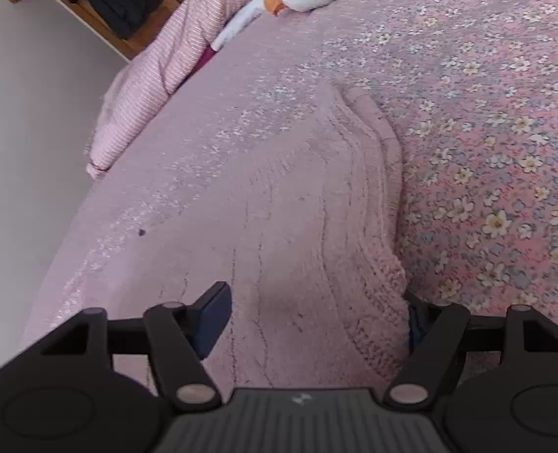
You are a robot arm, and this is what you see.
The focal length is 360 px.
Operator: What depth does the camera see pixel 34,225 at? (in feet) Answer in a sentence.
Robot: The distance from the camera to pixel 34,225 is 6.3 ft.
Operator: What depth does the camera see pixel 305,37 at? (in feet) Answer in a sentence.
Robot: The distance from the camera to pixel 305,37 is 1.4 ft.
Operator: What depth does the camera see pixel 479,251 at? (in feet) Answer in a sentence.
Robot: The distance from the camera to pixel 479,251 is 0.4 ft.
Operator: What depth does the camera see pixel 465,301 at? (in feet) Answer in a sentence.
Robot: The distance from the camera to pixel 465,301 is 0.4 ft.
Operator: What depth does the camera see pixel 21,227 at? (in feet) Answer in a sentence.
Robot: The distance from the camera to pixel 21,227 is 6.0 ft.
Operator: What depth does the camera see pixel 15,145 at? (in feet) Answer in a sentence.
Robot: The distance from the camera to pixel 15,145 is 6.5 ft.
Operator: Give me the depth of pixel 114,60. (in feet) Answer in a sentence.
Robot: Pixel 114,60 lies at roughly 10.2 ft from the camera.
